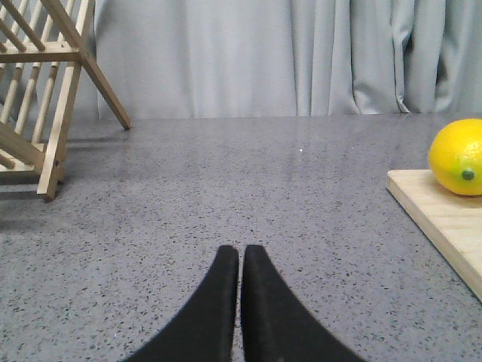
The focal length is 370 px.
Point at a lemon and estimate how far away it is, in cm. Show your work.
Pixel: (457, 156)
Opposite edges: (455, 121), (455, 193)
Size in the image = 193 - 121 = 72 px
True size ≈ 6.4 cm
Depth = focal length · true size / size in the image = 370 · 6.4 / 72 = 32.9 cm
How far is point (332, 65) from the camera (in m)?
0.65
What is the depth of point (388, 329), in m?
0.21
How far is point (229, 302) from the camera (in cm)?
8.2
